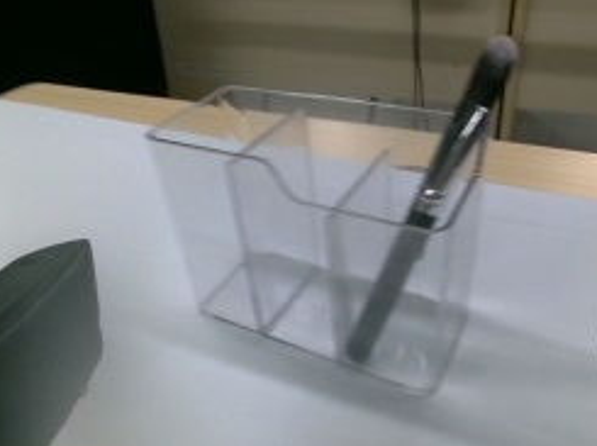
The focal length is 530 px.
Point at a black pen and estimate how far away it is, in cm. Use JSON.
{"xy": [469, 120], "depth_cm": 19.4}
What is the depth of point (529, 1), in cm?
124.1
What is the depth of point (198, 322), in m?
0.268
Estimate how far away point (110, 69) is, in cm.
128.9
